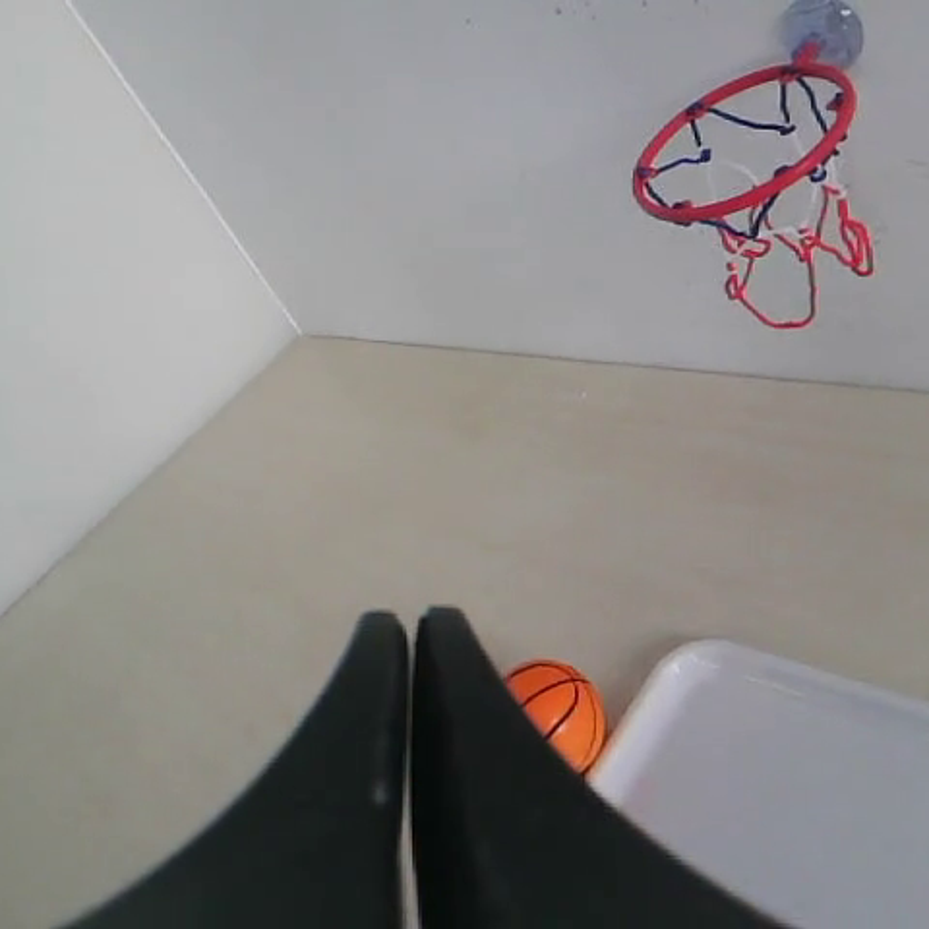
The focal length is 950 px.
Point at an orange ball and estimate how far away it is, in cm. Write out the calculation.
Location: (554, 691)
Endpoints: (532, 662), (599, 753)
Size in the image = sqrt((599 - 532)**2 + (753 - 662)**2) = 113 px
Real size ~ 5.8 cm
Depth = focal length * real size / size in the image = 950 * 5.8 / 113 = 48.8 cm
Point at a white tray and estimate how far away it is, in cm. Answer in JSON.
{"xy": [840, 802], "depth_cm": 41.6}
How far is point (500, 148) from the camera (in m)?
0.681
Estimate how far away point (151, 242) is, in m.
1.050
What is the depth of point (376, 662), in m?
0.099
